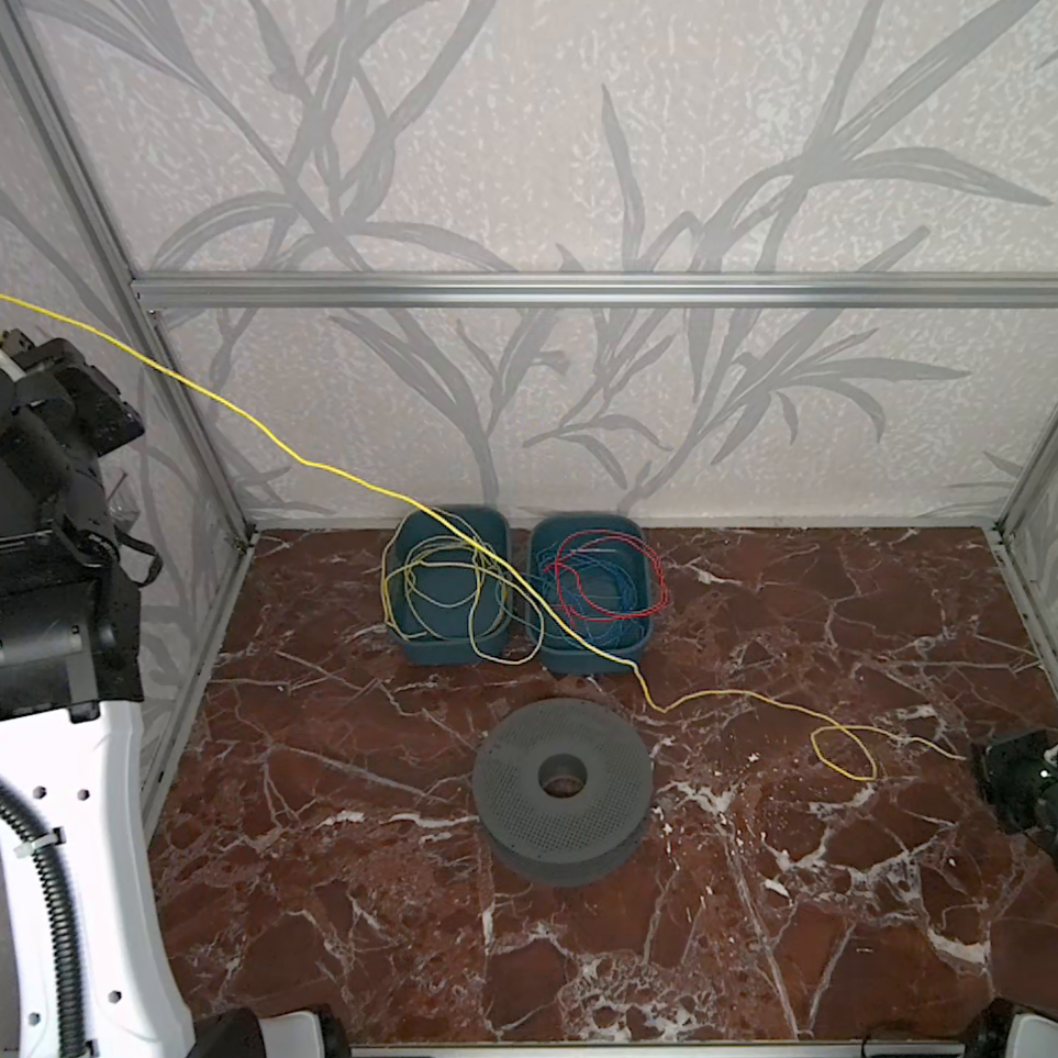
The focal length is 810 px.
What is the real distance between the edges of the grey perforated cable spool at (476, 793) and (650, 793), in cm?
19.1
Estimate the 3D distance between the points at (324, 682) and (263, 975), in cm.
36.0
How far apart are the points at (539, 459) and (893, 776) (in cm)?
64.1
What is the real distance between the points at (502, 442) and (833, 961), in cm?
78.7
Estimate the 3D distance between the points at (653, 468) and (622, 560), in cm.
15.4
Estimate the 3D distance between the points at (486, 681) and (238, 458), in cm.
50.9
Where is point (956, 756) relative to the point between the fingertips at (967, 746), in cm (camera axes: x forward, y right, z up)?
-1.1, -1.7, -0.9
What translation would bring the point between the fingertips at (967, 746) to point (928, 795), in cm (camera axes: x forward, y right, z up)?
5.7, -1.9, -6.9
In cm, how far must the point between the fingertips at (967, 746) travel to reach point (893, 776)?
10.2
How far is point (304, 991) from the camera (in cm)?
81.9
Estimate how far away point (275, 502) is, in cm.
124.5
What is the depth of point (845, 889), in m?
0.889
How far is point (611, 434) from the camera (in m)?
1.166
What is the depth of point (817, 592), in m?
1.158
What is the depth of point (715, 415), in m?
1.140
